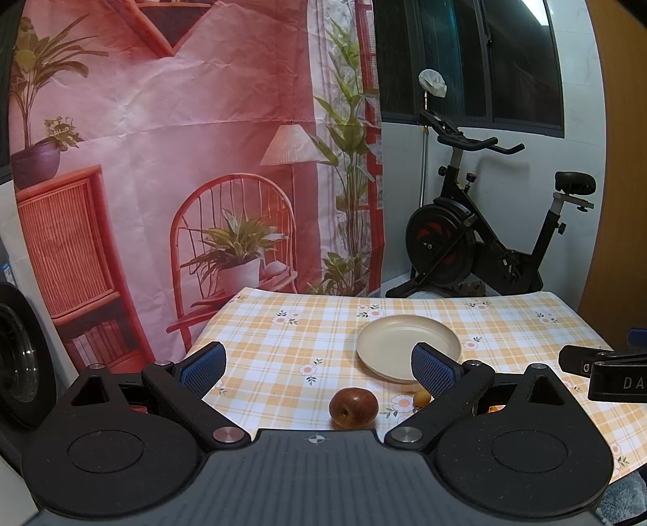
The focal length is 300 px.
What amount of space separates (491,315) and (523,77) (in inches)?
60.22

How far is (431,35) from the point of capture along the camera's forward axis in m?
1.533

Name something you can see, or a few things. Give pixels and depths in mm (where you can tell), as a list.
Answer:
- small yellow-brown fruit (421,399)
- printed pink backdrop (182,142): 619 mm
- red apple (353,407): 372 mm

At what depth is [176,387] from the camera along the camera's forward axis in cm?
8.0

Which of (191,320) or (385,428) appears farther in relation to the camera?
(191,320)

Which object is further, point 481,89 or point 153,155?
point 481,89

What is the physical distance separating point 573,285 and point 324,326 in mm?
1448

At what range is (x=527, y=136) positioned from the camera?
3.846ft

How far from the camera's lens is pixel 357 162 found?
1.087m

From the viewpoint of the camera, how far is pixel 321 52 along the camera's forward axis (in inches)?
32.13

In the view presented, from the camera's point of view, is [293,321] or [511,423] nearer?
[511,423]

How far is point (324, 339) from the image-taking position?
23.58 inches

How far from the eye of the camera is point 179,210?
0.667m

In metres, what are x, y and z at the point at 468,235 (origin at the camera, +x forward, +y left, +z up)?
(1.405, -0.776, 0.197)

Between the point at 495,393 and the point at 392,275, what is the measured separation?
1.861 meters

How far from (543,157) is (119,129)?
1.741 meters

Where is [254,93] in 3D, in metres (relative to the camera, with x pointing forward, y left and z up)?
(0.708, 0.170, 0.493)

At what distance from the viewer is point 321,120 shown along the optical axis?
0.907 m
